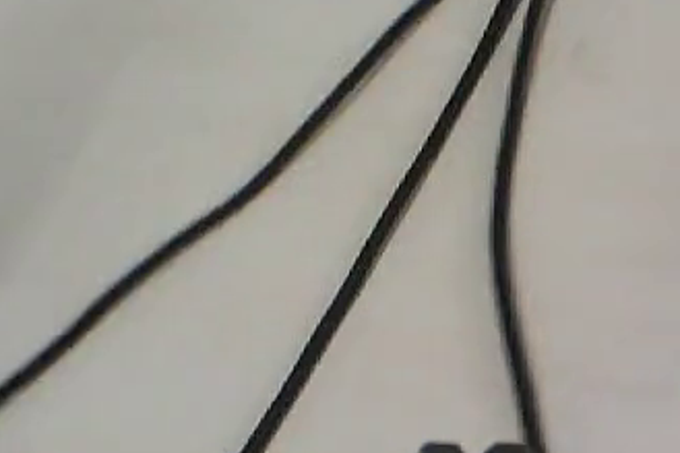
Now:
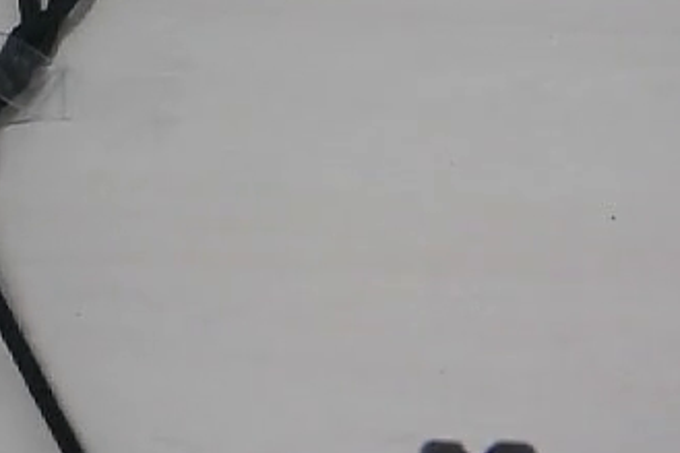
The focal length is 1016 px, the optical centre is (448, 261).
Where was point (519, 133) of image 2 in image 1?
out of view
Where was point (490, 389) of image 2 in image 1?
out of view
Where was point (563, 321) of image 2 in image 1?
out of view
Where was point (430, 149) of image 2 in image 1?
out of view
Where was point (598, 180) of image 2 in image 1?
out of view
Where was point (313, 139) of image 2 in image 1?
out of view
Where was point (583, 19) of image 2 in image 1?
out of view
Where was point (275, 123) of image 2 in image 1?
out of view
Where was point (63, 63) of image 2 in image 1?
out of view
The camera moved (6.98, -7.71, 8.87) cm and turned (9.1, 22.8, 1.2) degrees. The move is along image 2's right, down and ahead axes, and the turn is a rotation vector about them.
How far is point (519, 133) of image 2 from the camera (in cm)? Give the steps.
Match in image 1: out of view, so can't triangulate
Depth by eye ~ 42.1 cm
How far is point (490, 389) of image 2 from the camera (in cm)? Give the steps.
Match in image 1: out of view, so can't triangulate
Depth by eye ~ 35.0 cm
